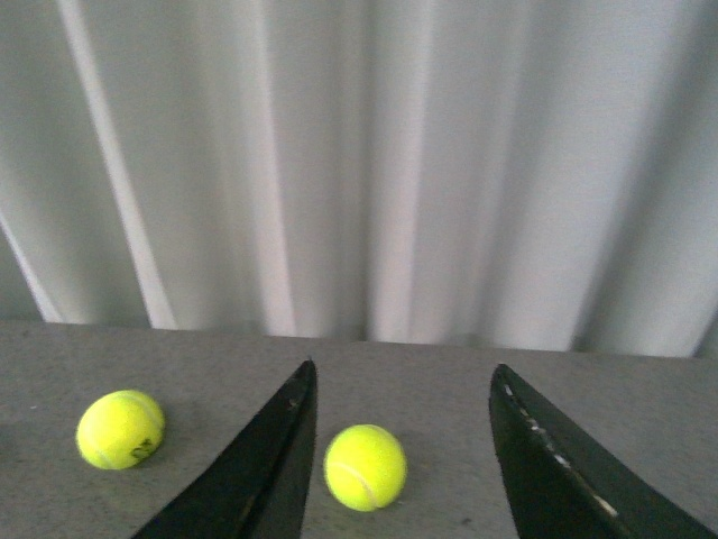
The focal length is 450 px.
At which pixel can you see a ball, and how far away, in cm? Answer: x=366, y=467, 35.0 centimeters
